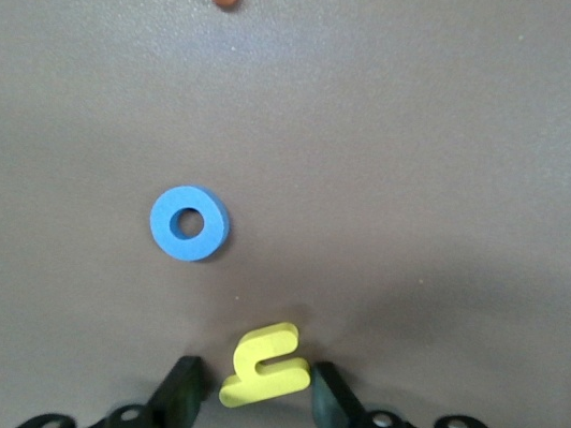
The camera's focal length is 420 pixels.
Estimate how far pixel <458, 398> lies from pixel <273, 265> in the physical scene. Use mm. No need to be exact.
83
What depth does the camera see pixel <273, 265> at? Use mm. No need to be exact.
145
Work out how far pixel <18, 277> is from the camera's viewpoint. Use mm. No need to be exact.
152
Depth estimate for pixel <458, 398>, please. Use mm. No need to be exact.
146
Along the viewing direction, how far away is pixel <264, 20>? Use mm. No need to be exact.
134
Pixel <18, 277> is how far from pixel <568, 31>? Use mm. No need to be exact.
203
Estimate the distance from the camera to pixel <530, 173>. Use mm. No need to be exact.
134
